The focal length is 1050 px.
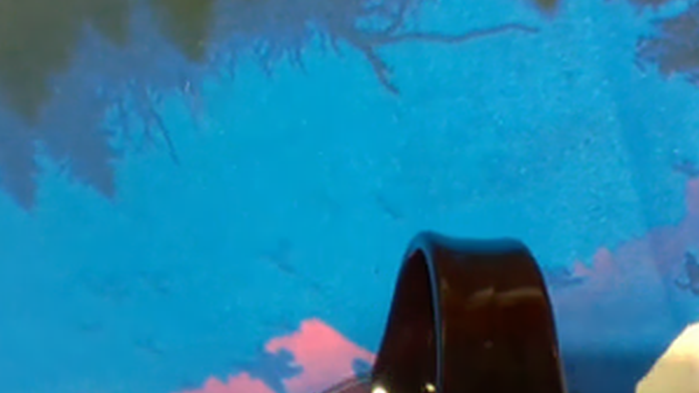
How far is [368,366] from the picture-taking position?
0.32m

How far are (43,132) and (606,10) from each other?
0.17 metres

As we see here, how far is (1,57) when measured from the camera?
316mm

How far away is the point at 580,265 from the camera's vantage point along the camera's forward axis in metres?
0.33

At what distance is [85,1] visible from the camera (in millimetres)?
319

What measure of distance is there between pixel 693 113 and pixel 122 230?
0.18m

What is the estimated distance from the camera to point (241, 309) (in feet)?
1.06

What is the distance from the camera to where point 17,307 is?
12.41 inches

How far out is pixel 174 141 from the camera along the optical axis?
32.1 cm

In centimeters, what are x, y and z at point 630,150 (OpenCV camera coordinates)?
(8.5, -1.4, 32.9)

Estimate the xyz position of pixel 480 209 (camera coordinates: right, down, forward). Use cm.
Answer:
(4.0, 0.4, 32.7)

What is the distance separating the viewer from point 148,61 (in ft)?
1.05

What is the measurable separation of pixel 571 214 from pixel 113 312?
0.471 ft

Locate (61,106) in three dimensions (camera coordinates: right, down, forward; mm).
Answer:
(-87, -27, 318)

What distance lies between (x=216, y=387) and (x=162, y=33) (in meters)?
0.11

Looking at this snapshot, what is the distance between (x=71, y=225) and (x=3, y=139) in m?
0.03

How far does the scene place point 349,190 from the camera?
0.33 metres

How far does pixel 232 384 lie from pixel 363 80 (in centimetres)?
10.2
